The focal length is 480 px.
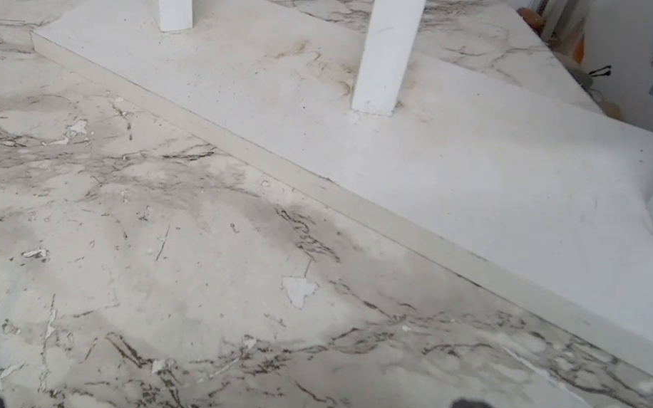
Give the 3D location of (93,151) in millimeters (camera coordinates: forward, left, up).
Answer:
(251, 132, 28)

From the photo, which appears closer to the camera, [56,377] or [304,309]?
[56,377]

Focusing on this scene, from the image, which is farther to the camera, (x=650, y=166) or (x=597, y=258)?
(x=650, y=166)

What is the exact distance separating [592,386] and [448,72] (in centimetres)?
18.3

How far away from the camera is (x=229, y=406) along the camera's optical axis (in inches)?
7.10

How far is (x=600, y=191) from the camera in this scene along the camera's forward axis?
27.6cm

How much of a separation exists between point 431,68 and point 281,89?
0.104m

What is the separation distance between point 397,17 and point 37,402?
0.737 ft

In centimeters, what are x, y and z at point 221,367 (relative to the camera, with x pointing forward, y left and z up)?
(18.9, 4.2, -6.0)

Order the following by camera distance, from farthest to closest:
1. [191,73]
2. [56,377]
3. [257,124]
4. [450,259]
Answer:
[191,73] → [257,124] → [450,259] → [56,377]

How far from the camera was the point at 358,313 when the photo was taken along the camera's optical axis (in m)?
0.219

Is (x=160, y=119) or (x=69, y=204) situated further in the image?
(x=160, y=119)

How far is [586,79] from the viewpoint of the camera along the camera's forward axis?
0.455 m

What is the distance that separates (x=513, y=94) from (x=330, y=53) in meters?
0.113

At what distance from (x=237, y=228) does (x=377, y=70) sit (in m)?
0.111

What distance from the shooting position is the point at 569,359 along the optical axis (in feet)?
0.743

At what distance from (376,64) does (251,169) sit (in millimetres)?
85

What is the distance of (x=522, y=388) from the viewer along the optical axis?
214mm

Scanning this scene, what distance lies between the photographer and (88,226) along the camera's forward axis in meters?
0.217

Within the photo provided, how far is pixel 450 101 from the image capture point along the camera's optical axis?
0.309 meters

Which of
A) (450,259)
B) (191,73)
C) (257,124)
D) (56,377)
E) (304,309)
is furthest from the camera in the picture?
(191,73)

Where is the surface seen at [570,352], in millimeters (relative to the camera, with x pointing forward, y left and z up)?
(229, -94, -55)

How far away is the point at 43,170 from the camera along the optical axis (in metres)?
0.234
